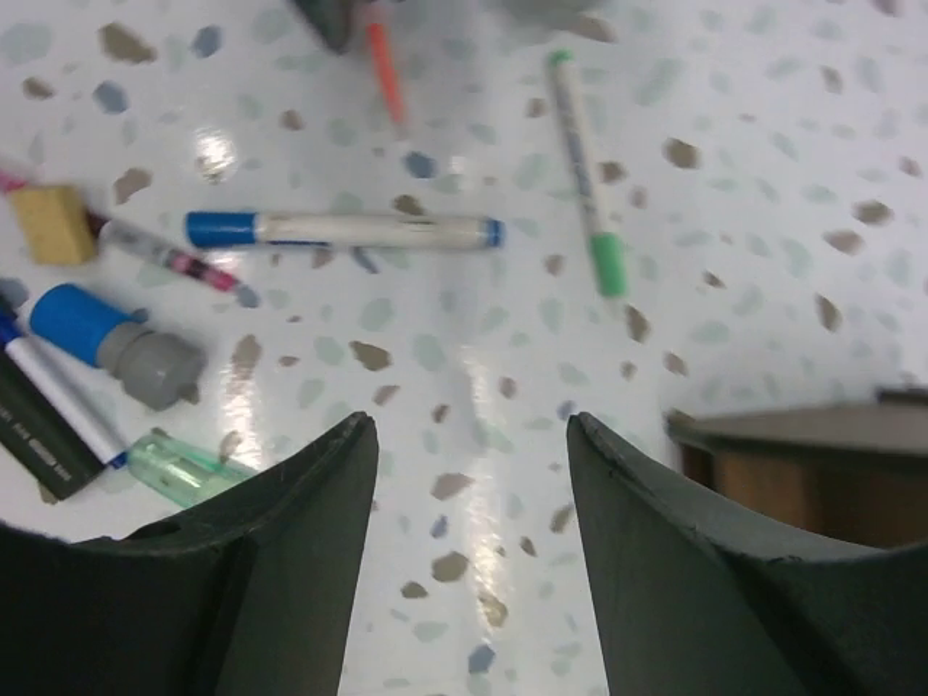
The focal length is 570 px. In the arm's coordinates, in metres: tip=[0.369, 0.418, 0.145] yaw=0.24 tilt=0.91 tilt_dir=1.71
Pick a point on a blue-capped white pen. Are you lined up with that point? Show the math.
Blue-capped white pen: pixel (50, 383)
Where the gripper would land if lowered straight down: (436, 399)
Gap right in the picture: about -0.175 m
Gap up in the picture: about 0.007 m
Picture right, in the arm's axes = (cos(yaw), sin(yaw)) = (cos(0.24), sin(0.24)) = (0.971, 0.238)
Picture up, in the arm's axes = (-sin(yaw), cos(yaw)) = (-0.238, 0.971)
Move = gap right * picture right + gap up * picture up = -0.175 * (0.971, 0.238) + 0.007 * (-0.238, 0.971) = (-0.172, -0.035) m
New position = tip + move = (0.369, 0.418) + (-0.172, -0.035) = (0.197, 0.383) m
Length of the move = sqrt((-0.172)^2 + (-0.035)^2) = 0.176 m
Lined up (within 0.02 m)? 0.176 >= 0.02, so no
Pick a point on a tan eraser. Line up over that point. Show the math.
Tan eraser: pixel (50, 210)
Where the gripper would land if lowered straight down: (436, 399)
Gap right in the picture: about -0.165 m
Gap up in the picture: about 0.080 m
Picture right, in the arm's axes = (cos(yaw), sin(yaw)) = (cos(0.24), sin(0.24)) = (0.971, 0.238)
Picture up, in the arm's axes = (-sin(yaw), cos(yaw)) = (-0.238, 0.971)
Move = gap right * picture right + gap up * picture up = -0.165 * (0.971, 0.238) + 0.080 * (-0.238, 0.971) = (-0.179, 0.038) m
New position = tip + move = (0.369, 0.418) + (-0.179, 0.038) = (0.190, 0.456) m
Length of the move = sqrt((-0.179)^2 + 0.038^2) = 0.183 m
Lined up already (within 0.02 m)? 0.183 >= 0.02, so no
